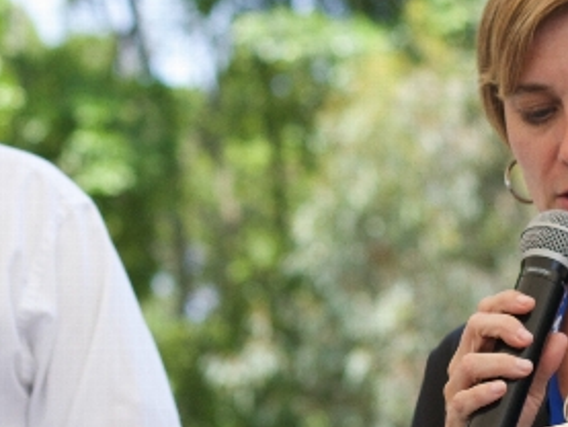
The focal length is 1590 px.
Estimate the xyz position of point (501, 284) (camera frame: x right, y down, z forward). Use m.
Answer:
(1.78, 0.58, 13.06)

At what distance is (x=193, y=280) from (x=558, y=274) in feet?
51.7

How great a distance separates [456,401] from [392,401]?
434 inches

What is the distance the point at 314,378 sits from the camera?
14999mm

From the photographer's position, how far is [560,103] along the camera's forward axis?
241cm

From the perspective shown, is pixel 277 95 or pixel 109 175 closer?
pixel 109 175

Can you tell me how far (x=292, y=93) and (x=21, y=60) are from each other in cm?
372

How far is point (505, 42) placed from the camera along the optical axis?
2.48m

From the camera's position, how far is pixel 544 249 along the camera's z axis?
7.54 feet

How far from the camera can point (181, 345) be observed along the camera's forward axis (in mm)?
17419

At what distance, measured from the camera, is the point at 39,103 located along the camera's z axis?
1493 cm

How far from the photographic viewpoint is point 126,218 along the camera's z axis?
16051mm

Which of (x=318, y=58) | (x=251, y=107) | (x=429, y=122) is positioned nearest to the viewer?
(x=429, y=122)

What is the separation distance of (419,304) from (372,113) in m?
1.73

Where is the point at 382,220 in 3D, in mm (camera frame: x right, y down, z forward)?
(825, 61, 13361)

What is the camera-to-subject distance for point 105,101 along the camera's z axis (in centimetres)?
1505

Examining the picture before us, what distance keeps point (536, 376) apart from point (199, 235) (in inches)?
614

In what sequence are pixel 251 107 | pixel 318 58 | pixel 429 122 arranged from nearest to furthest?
1. pixel 429 122
2. pixel 318 58
3. pixel 251 107

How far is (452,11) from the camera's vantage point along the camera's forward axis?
15.0 m

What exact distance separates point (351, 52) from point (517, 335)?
13282 millimetres

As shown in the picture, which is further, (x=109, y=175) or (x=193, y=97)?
(x=193, y=97)

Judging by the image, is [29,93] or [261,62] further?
[261,62]

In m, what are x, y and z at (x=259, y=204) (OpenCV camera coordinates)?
(-0.29, -0.11, 18.59)
